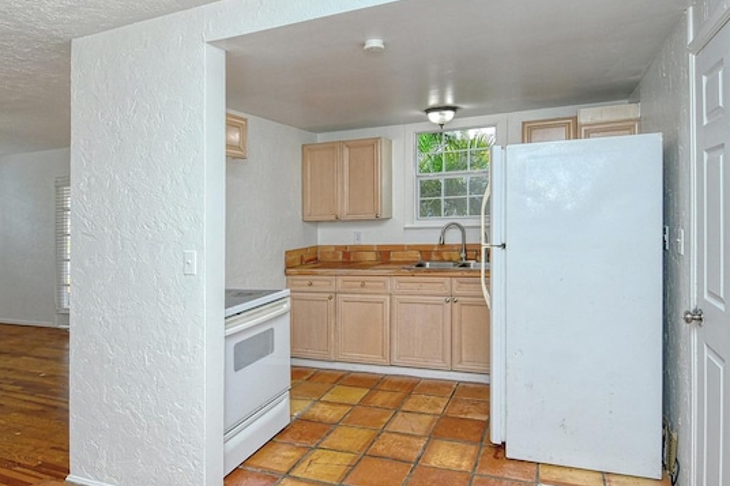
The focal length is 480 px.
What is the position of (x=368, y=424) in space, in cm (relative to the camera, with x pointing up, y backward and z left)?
(-112, -296, -2)

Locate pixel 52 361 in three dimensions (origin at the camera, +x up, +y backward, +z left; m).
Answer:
(-1.16, -4.70, 3.06)

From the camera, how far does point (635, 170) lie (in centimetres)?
223

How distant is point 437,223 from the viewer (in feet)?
14.5

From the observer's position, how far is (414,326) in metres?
3.81

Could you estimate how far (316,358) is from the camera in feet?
13.5

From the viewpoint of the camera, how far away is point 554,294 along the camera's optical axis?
2.36 meters

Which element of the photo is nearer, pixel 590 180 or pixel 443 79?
pixel 590 180

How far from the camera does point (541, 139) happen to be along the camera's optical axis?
3613mm

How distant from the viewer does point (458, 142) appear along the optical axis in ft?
14.4

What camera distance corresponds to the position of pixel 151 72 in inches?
86.7

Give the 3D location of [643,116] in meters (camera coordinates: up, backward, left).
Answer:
(0.76, -2.84, -1.68)

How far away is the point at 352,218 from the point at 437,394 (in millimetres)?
1734

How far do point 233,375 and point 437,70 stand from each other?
6.57ft

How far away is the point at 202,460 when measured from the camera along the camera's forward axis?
2116 millimetres

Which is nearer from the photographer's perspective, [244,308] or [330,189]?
[244,308]

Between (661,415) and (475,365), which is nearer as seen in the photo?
(661,415)

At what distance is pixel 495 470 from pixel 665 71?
7.06 feet

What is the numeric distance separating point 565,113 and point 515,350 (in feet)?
7.19

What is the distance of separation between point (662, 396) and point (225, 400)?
7.11ft

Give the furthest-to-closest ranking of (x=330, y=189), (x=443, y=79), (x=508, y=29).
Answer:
(x=330, y=189) → (x=443, y=79) → (x=508, y=29)

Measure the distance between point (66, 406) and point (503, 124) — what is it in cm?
407

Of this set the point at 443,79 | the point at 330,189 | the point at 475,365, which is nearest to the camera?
the point at 443,79
